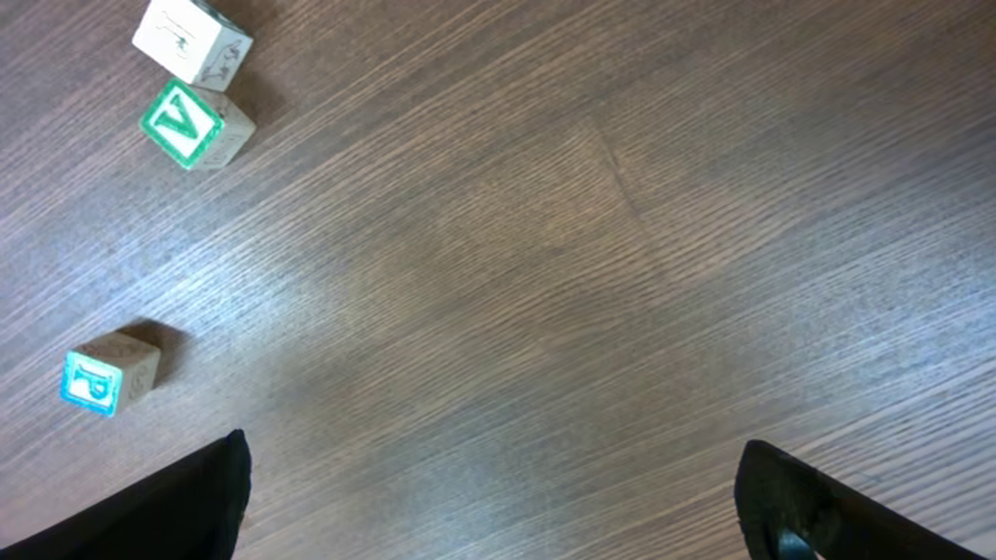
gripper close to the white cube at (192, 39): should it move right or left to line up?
left

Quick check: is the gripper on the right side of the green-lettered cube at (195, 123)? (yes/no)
Yes.

